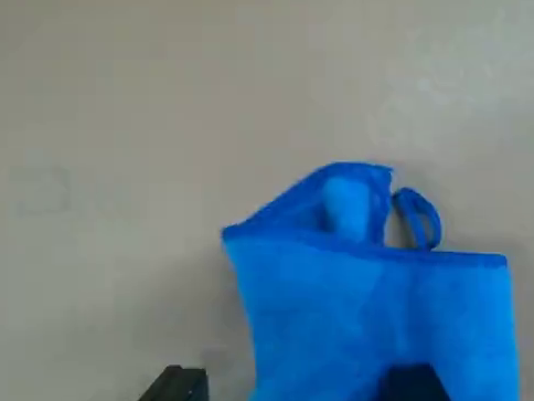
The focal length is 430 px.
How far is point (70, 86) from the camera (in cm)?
19.2
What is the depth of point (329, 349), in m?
0.143
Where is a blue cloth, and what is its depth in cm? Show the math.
Location: (375, 325)
Endpoints: (254, 347), (513, 313)
Apparent span = √((513 − 254)² + (347 − 313)²) = 261 px
Real span ≈ 9.2 cm
Distance from the camera = focal length × real span ÷ apparent span = 430 × 9.2 ÷ 261 = 15.2 cm
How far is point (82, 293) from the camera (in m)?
0.200
